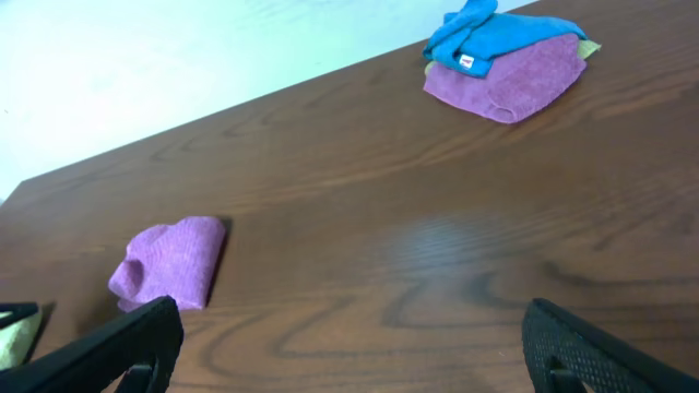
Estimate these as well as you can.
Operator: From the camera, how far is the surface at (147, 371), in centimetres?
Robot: 8.5
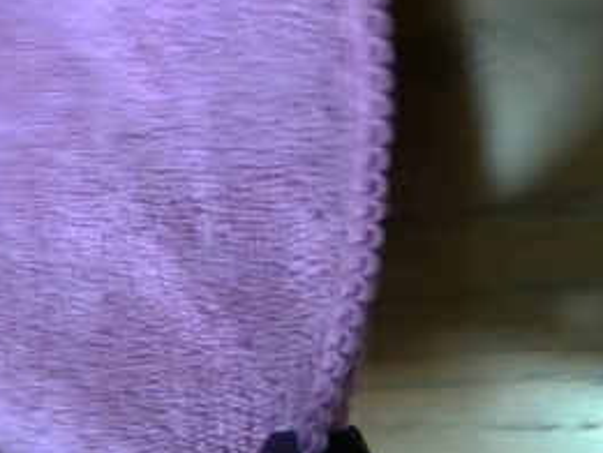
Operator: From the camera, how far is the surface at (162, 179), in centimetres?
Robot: 11.2
